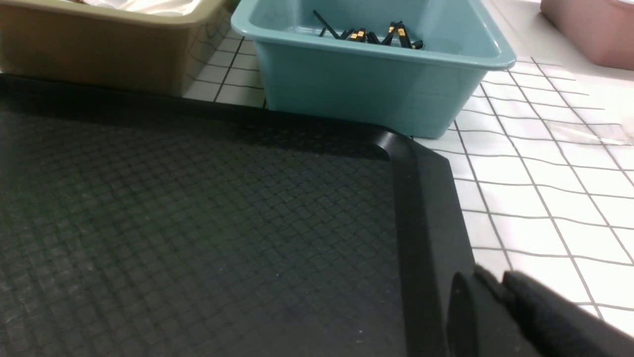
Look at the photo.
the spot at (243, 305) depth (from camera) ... 259 mm
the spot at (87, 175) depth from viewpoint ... 334 mm
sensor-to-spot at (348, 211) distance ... 332 mm
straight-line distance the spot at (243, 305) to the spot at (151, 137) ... 191 mm
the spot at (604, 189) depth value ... 393 mm
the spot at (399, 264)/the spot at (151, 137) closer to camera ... the spot at (399, 264)
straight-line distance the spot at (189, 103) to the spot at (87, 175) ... 114 mm
